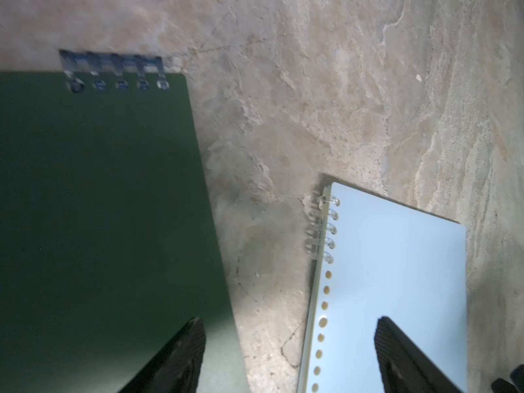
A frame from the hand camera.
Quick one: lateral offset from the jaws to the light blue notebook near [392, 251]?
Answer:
The left/right displacement of the light blue notebook near [392, 251] relative to the tool tip is 8.8 cm to the right.
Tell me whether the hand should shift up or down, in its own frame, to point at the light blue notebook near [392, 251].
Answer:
To aim directly at the light blue notebook near [392, 251], the end effector must shift, in its own frame, down.
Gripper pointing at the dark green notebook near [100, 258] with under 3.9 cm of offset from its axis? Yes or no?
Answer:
No
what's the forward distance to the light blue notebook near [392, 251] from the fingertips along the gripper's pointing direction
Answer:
Only counting the approach direction, the light blue notebook near [392, 251] is forward of the fingertip plane by 8.6 cm.
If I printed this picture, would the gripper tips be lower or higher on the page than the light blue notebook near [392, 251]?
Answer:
In the picture, the gripper tips appear lower than the light blue notebook near [392, 251].
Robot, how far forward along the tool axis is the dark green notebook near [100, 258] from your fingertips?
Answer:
In the gripper's forward direction, the gap from the tips to the dark green notebook near [100, 258] measures 1.9 cm.
